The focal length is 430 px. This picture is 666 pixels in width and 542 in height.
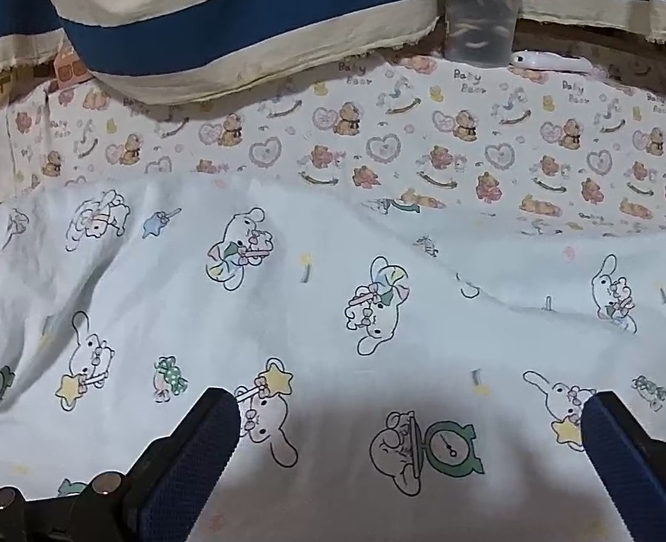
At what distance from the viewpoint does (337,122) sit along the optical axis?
436 mm

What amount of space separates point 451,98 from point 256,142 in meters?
0.216

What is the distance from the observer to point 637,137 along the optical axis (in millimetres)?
414

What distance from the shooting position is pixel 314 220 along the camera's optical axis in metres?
0.276

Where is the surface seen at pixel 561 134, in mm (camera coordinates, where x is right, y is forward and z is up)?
(259, 426, 161)

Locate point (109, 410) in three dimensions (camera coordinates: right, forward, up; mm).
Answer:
(-121, 196, -71)

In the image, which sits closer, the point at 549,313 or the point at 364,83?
the point at 549,313

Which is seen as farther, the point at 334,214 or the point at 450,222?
the point at 450,222

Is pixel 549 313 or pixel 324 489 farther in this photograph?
pixel 549 313

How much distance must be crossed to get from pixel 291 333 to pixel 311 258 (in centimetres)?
5.3

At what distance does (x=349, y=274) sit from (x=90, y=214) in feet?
0.561

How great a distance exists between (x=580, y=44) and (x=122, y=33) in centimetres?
58.3

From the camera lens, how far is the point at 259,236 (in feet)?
0.852

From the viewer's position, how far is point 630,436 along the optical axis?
72mm

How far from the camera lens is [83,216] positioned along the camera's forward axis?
0.781 feet

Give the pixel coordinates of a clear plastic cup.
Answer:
(479, 22)

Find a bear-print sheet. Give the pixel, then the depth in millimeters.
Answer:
(479, 141), 432 millimeters

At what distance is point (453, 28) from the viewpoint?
0.405 metres

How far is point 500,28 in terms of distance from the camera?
38.9cm

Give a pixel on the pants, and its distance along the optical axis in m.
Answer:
[424,350], 0.232 m
